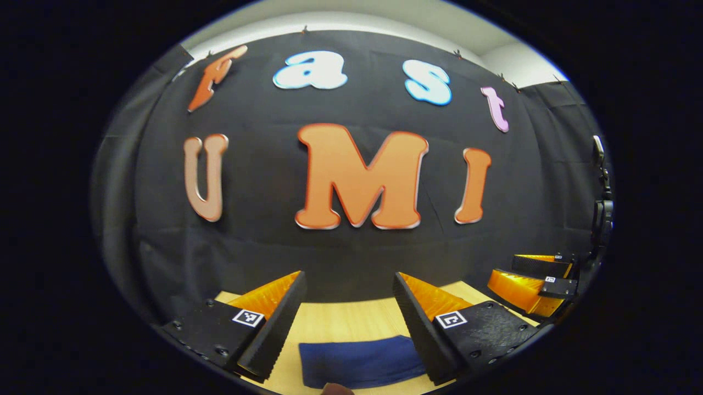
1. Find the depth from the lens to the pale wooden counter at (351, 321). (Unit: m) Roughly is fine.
About 0.49 m from the camera.
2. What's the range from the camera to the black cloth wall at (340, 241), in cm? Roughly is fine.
Looks like 48 cm.
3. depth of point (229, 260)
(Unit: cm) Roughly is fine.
That's 47 cm.
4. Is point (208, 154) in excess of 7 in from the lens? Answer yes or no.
yes
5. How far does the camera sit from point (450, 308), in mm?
Its depth is about 70 mm.
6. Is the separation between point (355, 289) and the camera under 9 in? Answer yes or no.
no
